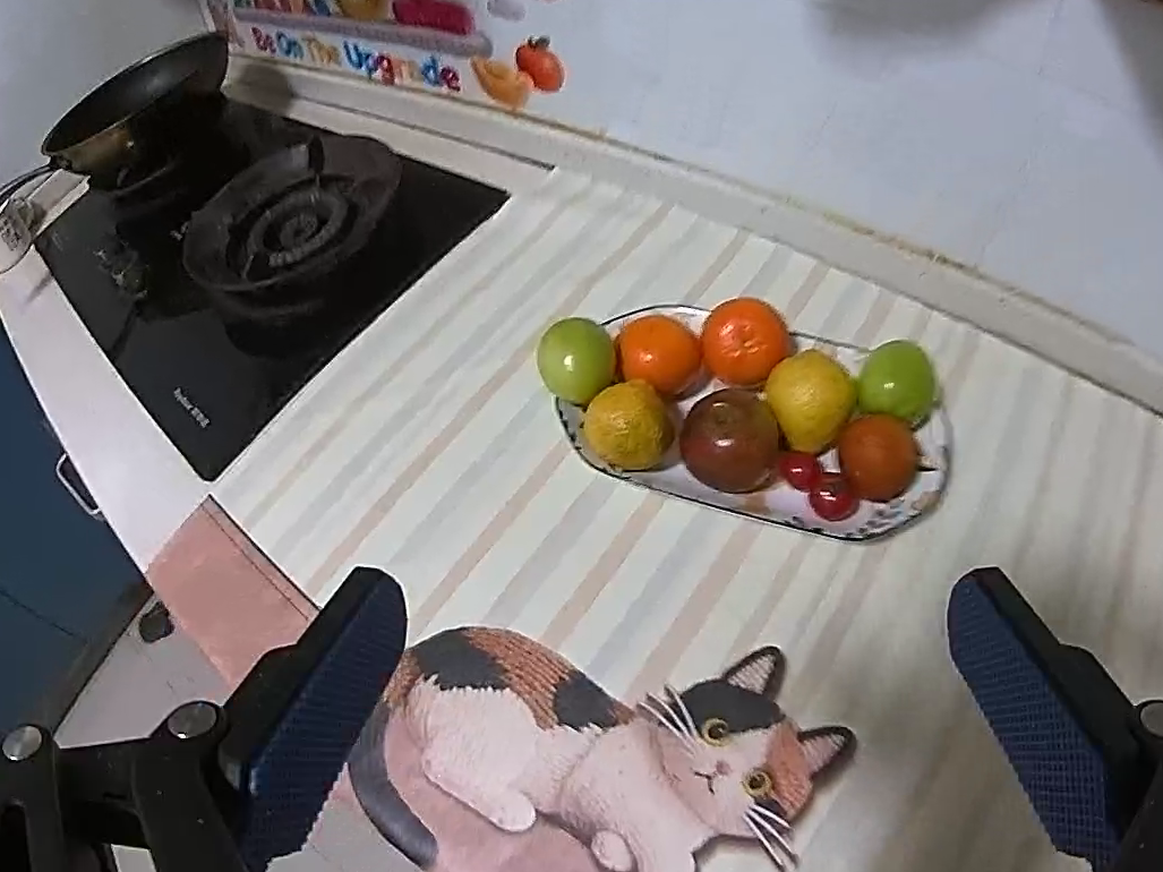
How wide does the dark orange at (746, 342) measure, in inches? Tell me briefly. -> 2.4 inches or so.
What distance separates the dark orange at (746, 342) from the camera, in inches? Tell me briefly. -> I'd say 18.6 inches.
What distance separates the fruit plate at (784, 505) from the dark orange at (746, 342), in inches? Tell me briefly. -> It comes to 4.4 inches.
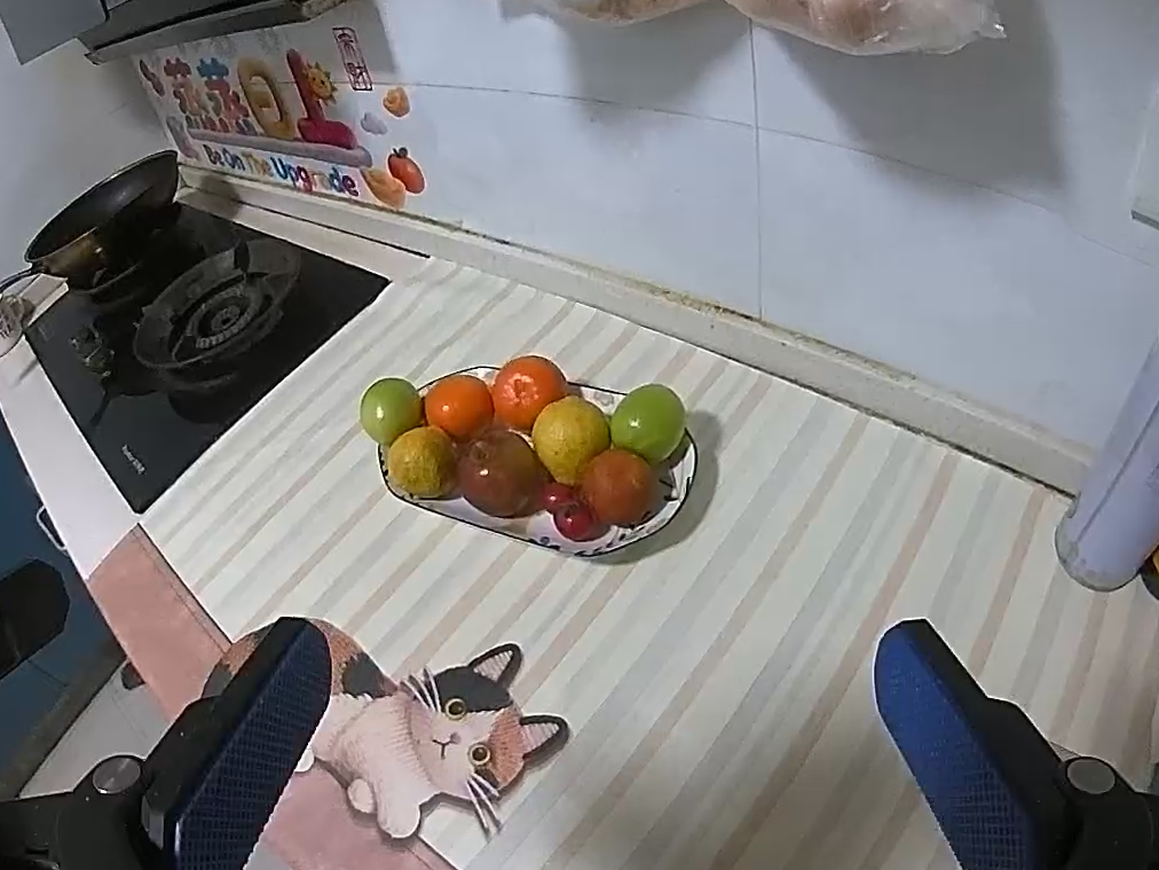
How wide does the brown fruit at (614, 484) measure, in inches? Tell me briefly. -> 2.2 inches or so.
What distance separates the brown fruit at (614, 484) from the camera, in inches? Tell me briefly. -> I'd say 19.7 inches.
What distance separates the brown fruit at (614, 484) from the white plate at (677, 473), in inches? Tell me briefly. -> It comes to 2.5 inches.
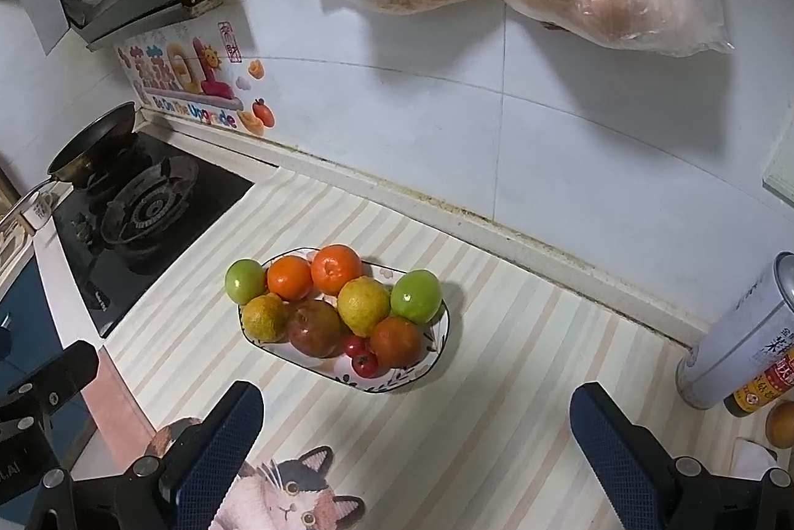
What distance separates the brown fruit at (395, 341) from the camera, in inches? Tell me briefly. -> I'd say 15.1 inches.
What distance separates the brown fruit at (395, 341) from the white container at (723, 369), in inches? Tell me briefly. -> It comes to 13.9 inches.
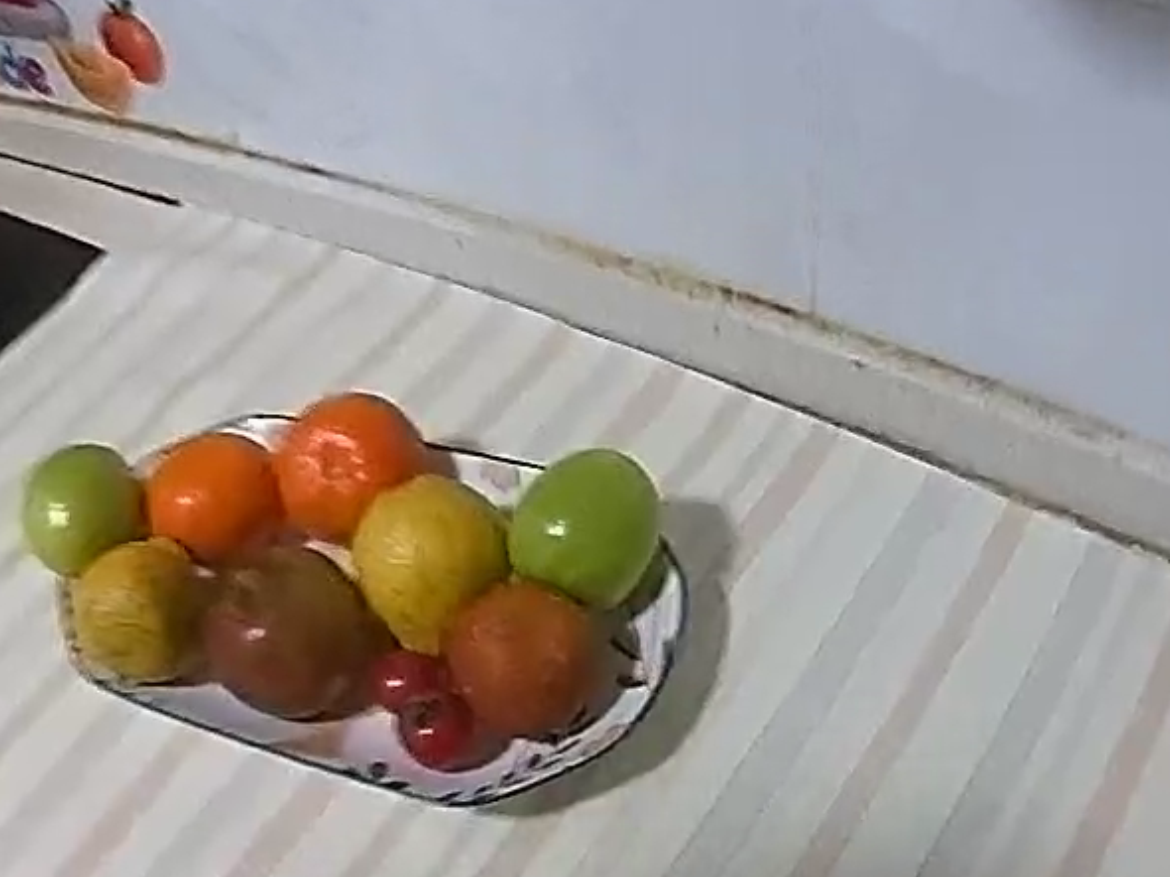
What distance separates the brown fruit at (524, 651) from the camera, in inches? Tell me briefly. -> I'd say 16.6 inches.
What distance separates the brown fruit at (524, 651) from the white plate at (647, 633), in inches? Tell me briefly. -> It comes to 2.3 inches.
